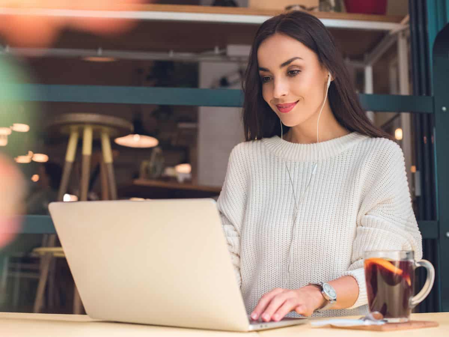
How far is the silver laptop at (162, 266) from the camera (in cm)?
78.7
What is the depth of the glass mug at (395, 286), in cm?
77.9
